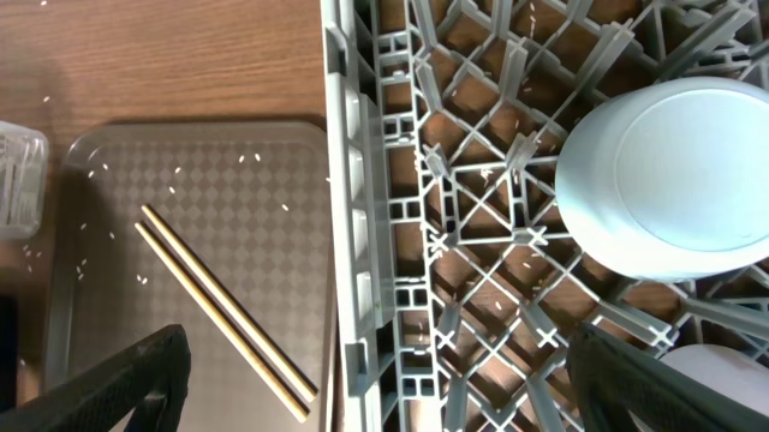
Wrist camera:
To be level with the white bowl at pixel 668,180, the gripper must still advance 4.3 in.
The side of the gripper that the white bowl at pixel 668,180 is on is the right.
